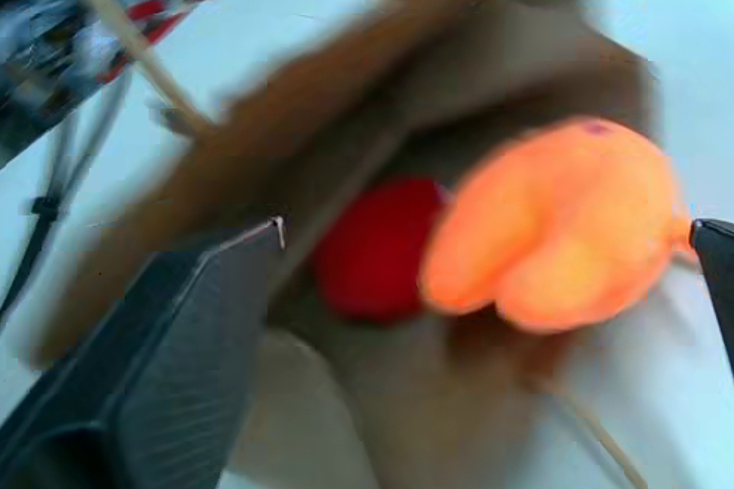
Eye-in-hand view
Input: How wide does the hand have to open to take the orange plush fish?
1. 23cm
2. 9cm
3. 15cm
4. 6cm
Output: 2
